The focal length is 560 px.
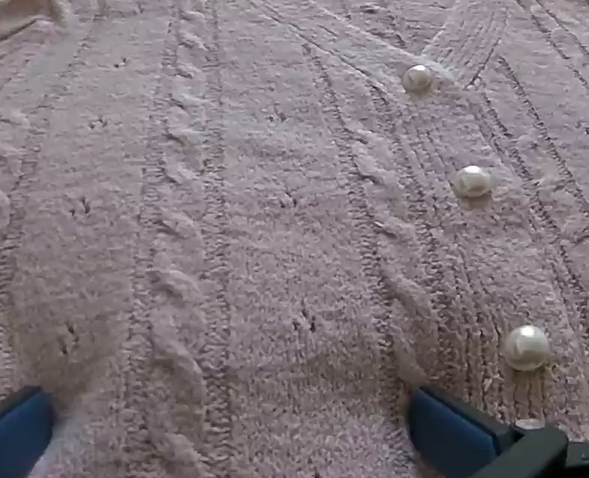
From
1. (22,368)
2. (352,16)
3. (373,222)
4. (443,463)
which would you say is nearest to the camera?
(443,463)

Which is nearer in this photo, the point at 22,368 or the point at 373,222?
the point at 22,368

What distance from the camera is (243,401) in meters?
0.140

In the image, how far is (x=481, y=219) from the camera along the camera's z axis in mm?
186

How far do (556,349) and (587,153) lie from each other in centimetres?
10.6

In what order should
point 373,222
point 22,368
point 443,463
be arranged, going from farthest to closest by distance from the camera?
point 373,222 > point 22,368 > point 443,463

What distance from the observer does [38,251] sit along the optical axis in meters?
0.171

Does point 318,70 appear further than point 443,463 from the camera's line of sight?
Yes

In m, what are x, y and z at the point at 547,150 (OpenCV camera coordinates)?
(0.108, -0.038, 0.218)

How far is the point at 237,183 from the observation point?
7.63 inches

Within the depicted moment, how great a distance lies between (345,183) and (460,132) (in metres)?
0.058

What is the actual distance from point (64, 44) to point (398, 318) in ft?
0.723

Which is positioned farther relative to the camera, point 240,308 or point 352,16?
point 352,16

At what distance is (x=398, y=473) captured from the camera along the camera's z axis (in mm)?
132

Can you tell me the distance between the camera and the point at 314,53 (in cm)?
25.7

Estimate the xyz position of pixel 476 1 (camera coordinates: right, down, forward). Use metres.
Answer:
(0.113, -0.144, 0.306)

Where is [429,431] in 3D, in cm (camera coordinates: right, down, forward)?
(3.4, 4.7, 13.0)

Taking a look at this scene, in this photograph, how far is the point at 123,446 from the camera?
0.424 ft

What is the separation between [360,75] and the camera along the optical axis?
0.246 m

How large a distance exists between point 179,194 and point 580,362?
0.143m

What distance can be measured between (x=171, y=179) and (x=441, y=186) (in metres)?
0.097

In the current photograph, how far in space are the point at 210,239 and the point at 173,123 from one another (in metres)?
0.068

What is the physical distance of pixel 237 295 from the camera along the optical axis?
161 millimetres
